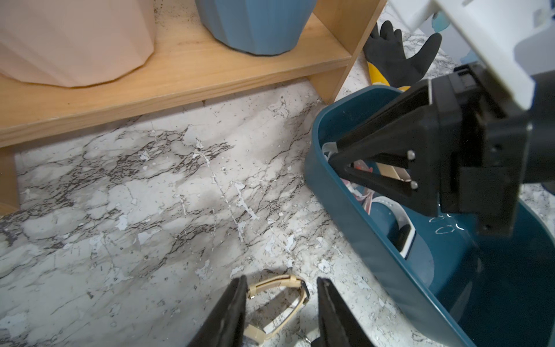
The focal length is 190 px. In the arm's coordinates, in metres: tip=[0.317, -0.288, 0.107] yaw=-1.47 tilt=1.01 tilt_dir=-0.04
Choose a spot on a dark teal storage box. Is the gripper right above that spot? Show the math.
Dark teal storage box: at (471, 287)
Where the gripper would land: (260, 291)
Gap right in the picture ≈ 0.236 m
Gap up in the picture ≈ 0.003 m
Picture right, in the arm's axes = (cos(yaw), sin(yaw)) = (cos(-1.47), sin(-1.47)) = (0.101, -0.995)
Picture up, in the arm's axes = (-sin(yaw), cos(yaw)) = (0.995, 0.101)
Move = gap right * picture right + gap up * picture up = 0.236 * (0.101, -0.995) + 0.003 * (0.995, 0.101) = (0.027, -0.235) m
Goal = tip + move = (0.317, -0.288) + (0.027, -0.235) = (0.344, -0.523) m
Length of the move = sqrt(0.027^2 + (-0.235)^2) = 0.237 m
Lined up (within 0.02 m)? 0.237 >= 0.02, so no
